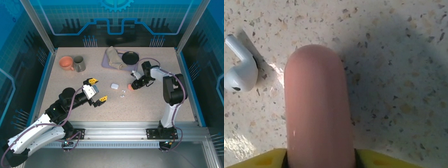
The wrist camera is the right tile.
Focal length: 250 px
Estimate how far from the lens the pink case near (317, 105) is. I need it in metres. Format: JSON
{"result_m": 0.078}
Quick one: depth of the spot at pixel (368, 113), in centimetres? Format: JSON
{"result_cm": 11.3}
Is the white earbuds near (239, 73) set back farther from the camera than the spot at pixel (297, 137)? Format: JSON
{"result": true}
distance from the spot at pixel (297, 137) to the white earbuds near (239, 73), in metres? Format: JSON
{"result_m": 0.064}
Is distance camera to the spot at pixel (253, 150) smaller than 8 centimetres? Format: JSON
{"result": false}
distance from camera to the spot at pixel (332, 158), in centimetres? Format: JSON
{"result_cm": 7.5}
